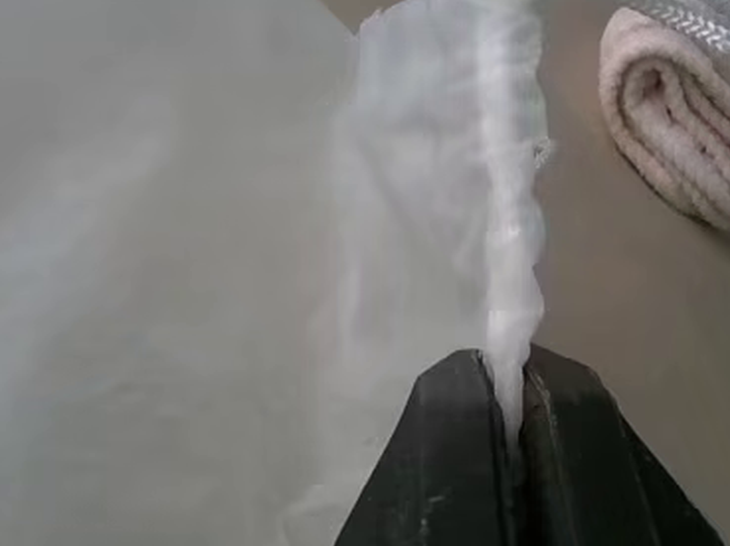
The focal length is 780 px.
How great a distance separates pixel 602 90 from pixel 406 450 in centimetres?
32.2

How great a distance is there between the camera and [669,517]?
6.1 cm

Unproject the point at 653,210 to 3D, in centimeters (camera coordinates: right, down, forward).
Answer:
(12.9, -2.8, 34.2)

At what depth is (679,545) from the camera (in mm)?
59

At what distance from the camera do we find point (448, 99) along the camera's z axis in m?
0.115

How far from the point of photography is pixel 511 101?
101mm

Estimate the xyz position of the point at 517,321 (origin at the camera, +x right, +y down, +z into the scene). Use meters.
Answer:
(0.017, 0.005, 0.085)

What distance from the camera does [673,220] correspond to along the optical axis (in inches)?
13.70

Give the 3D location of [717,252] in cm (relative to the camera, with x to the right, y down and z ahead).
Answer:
(16.4, -1.0, 35.3)

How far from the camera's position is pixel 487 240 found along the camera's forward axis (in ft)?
0.308

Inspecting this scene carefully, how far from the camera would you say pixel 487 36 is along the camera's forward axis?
0.348ft

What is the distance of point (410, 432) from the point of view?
74 mm

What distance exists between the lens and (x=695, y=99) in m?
0.343
